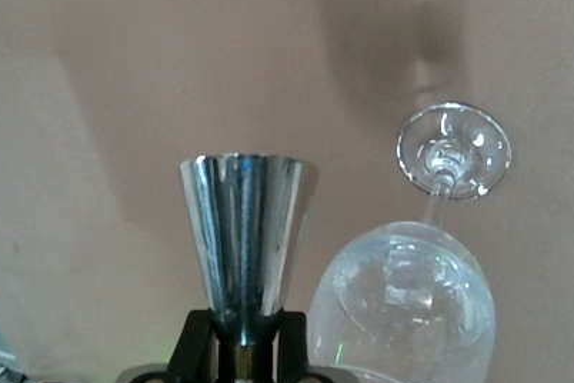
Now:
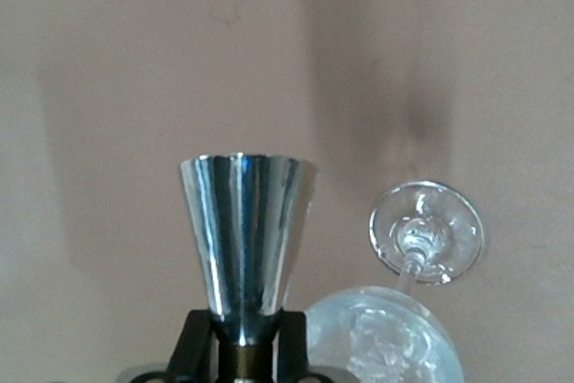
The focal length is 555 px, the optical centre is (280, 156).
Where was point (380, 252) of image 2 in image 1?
[411, 175]
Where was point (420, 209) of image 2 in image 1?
[444, 131]
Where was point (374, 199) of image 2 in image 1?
[398, 126]
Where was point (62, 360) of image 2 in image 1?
[136, 305]
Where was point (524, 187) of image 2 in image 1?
[546, 96]
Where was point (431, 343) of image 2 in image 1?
[460, 271]
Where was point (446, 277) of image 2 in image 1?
[478, 191]
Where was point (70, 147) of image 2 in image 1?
[103, 116]
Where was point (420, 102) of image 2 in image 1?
[430, 25]
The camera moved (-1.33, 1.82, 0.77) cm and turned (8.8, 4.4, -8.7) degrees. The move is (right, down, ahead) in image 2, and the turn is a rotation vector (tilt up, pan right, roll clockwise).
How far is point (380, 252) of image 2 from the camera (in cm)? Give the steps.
Match in image 1: (411, 175)
Lens distortion: small
With the camera's turn undone = (411, 175) rotated by (-8.8, -4.4, 8.7) degrees = (358, 277)
Parallax in y = 277 - 252 = 25 px
Pixels from centre = 277 - 156 = 121 px
Depth = (focal length · move down - pixels from centre · move ahead) / parallax = (555 · 1.82 - 121 · 0.77) / 25 = (1010.1 - 93.17) / 25 = 916.93 / 25 = 36.7 cm
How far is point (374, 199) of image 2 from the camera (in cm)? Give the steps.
Match in image 1: (398, 126)
Lens distortion: small
With the camera's turn undone = (398, 126) rotated by (-8.8, -4.4, 8.7) degrees = (351, 226)
Parallax in y = 226 - 199 = 27 px
Pixels from centre = 226 - 156 = 70 px
Depth = (focal length · move down - pixels from centre · move ahead) / parallax = (555 · 1.82 - 70 · 0.77) / 27 = (1010.1 - 53.9) / 27 = 956.2 / 27 = 35.4 cm
